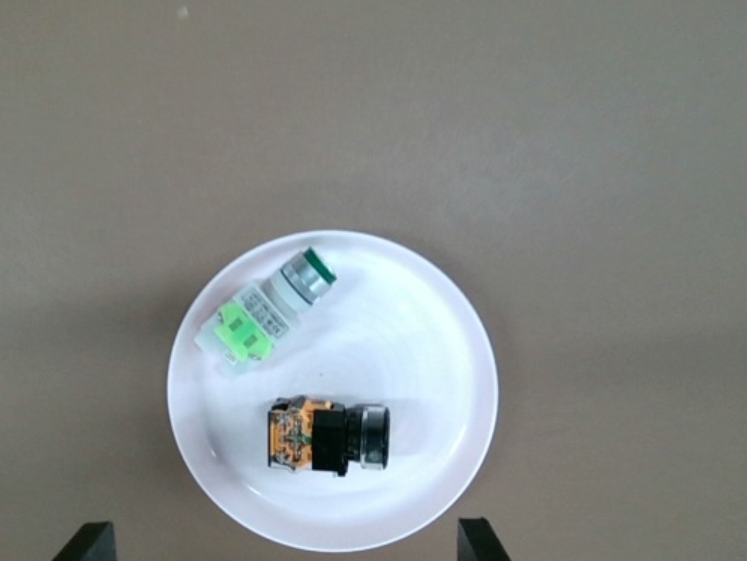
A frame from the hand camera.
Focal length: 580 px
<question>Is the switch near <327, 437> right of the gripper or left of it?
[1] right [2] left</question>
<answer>[1] right</answer>
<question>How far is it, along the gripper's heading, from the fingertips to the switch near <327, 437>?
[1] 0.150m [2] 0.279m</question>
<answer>[1] 0.150m</answer>
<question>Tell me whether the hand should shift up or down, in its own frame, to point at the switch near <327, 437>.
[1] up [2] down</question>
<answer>[2] down</answer>
